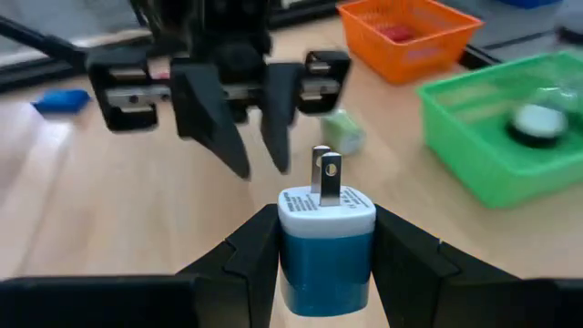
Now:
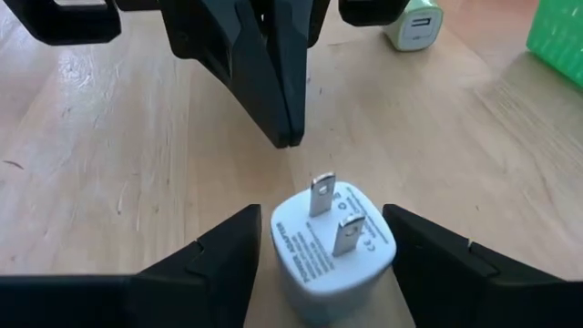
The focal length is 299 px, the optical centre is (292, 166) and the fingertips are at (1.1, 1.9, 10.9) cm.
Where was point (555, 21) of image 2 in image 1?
[441, 121]
